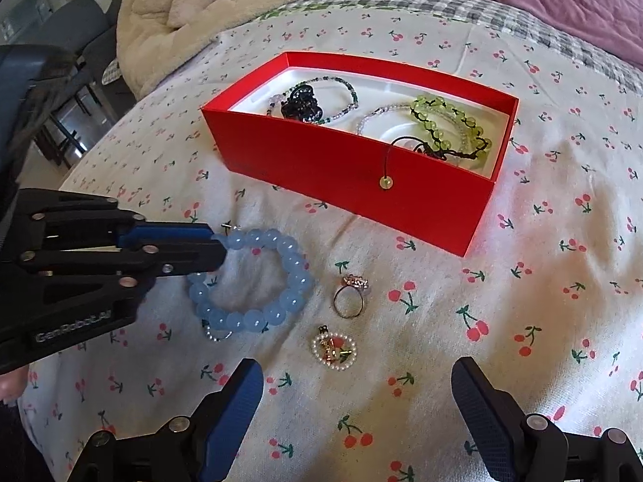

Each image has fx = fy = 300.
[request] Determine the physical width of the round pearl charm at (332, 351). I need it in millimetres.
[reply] 16 millimetres.
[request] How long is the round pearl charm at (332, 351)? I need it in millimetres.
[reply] 22 millimetres.
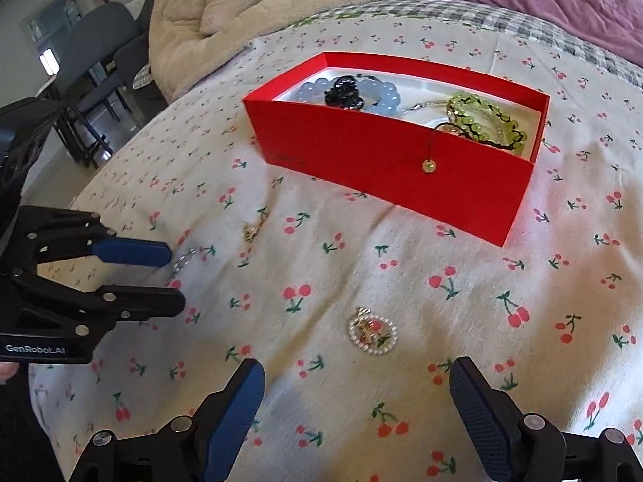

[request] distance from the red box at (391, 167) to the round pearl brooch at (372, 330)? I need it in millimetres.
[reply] 82 millimetres.
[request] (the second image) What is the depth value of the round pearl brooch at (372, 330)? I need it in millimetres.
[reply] 136 millimetres.
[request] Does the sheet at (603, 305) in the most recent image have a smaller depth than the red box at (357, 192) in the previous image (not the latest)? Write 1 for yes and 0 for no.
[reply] 1
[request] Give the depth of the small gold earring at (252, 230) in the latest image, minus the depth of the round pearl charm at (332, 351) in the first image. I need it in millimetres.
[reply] 37 millimetres.
